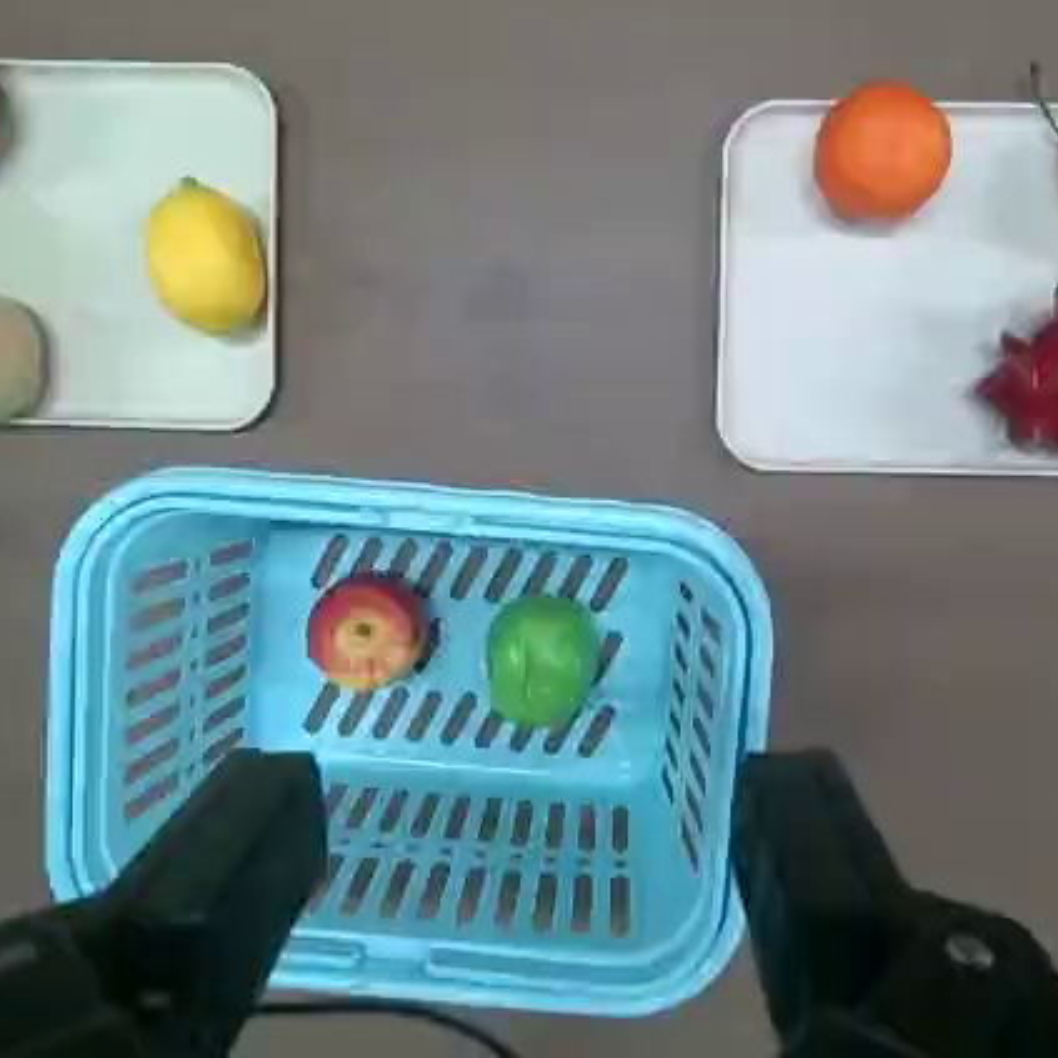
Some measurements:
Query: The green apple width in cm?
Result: 6.6 centimetres.
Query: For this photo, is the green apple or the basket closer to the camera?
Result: The basket.
